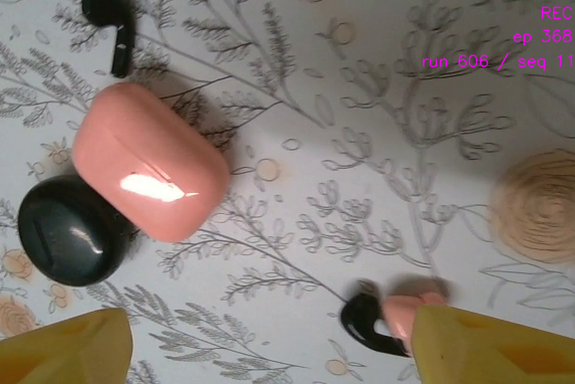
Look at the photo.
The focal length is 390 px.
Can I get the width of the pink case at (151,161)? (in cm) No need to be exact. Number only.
6
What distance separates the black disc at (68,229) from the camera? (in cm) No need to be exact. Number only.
16
